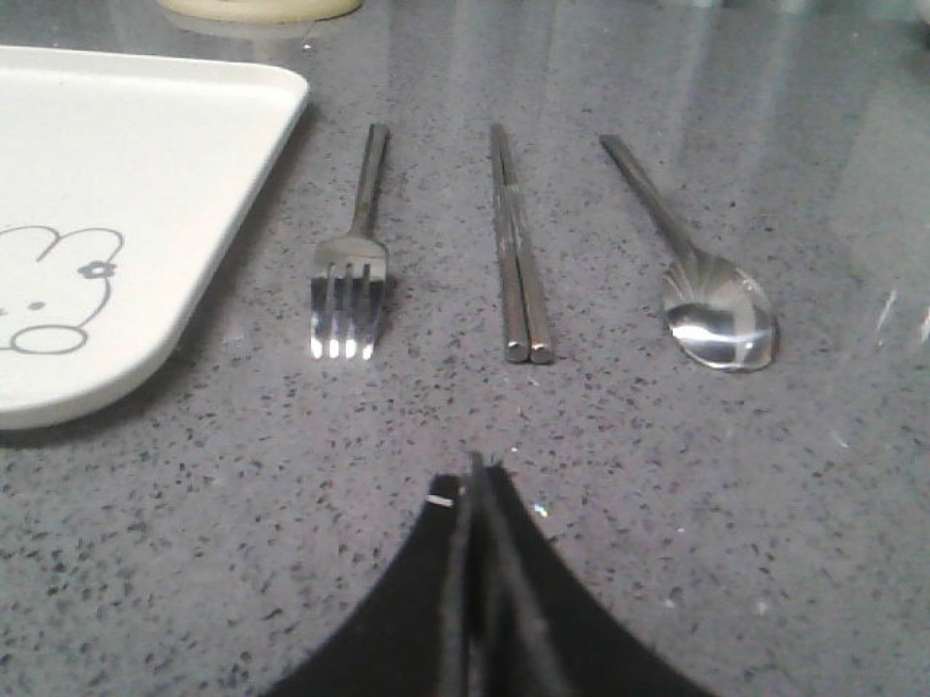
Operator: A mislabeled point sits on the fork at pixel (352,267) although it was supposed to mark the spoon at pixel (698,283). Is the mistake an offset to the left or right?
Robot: left
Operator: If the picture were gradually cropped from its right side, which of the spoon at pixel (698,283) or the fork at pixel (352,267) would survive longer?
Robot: the fork
